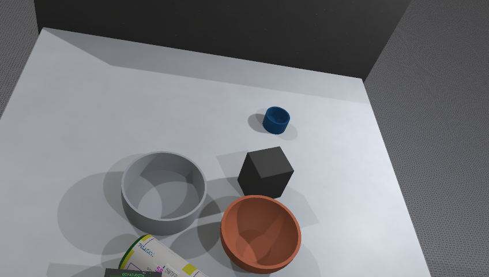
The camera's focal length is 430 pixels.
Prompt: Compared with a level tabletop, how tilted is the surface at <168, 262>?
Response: 8°.

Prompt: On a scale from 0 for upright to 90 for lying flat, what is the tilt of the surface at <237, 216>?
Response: 34°.

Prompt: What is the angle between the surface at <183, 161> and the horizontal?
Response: 89°.

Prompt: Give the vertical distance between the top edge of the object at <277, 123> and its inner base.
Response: 1 inch.

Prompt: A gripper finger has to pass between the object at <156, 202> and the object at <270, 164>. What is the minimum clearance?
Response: 3 inches.

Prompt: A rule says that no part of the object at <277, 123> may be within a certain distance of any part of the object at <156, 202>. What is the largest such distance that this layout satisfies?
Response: 8 inches.

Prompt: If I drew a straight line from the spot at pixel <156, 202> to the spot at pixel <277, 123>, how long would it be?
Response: 11 inches.

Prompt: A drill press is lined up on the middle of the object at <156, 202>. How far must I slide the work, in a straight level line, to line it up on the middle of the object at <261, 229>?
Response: 6 inches.

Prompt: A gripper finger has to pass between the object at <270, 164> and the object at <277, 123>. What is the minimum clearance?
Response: 4 inches.

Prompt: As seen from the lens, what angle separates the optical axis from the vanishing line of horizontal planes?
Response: 46°.

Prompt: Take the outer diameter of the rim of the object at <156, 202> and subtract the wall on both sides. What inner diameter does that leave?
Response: 5 inches.

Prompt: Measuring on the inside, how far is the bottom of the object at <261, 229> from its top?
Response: 2 inches.

